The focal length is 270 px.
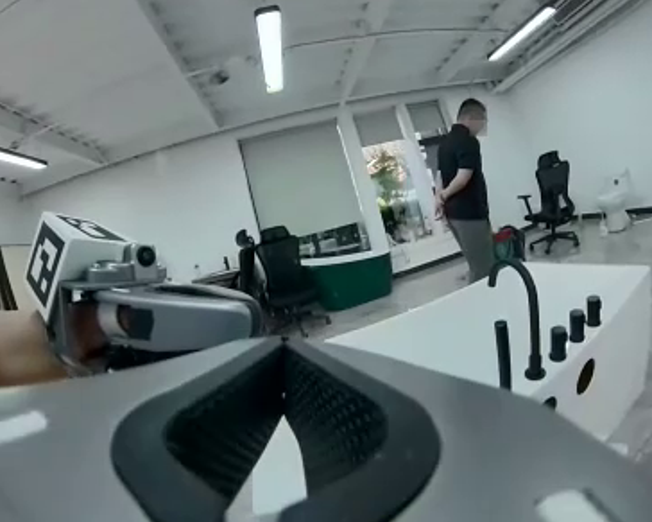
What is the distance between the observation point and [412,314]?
47.89 inches

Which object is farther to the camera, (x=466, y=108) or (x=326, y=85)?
(x=326, y=85)

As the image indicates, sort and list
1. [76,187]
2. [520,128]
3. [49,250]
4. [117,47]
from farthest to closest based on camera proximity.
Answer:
[520,128]
[76,187]
[117,47]
[49,250]

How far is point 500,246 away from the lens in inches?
108.46

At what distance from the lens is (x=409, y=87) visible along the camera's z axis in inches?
133.66

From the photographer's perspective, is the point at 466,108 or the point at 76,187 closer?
the point at 466,108

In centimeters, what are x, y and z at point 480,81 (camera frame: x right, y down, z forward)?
(268.9, -280.8, 359.7)

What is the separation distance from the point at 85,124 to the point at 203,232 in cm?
206.3

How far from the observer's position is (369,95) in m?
3.391

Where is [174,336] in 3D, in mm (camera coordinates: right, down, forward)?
(-82, 45, 136)

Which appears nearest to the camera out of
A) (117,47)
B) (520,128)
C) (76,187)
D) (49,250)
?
(49,250)

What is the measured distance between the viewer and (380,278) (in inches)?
131.09

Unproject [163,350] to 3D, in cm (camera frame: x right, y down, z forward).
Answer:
(-9.0, 5.5, 13.7)

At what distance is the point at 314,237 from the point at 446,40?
126.31 inches

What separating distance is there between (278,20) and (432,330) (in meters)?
2.087

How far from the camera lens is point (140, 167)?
3193 millimetres

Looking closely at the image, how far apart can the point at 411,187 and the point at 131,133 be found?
4.069 m

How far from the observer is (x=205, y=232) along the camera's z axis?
349.4cm

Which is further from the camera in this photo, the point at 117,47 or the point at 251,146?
the point at 251,146

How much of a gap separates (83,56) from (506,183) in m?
5.507

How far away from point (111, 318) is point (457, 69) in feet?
14.408

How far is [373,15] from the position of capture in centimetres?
179.7

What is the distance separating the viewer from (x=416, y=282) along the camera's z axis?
3516 millimetres
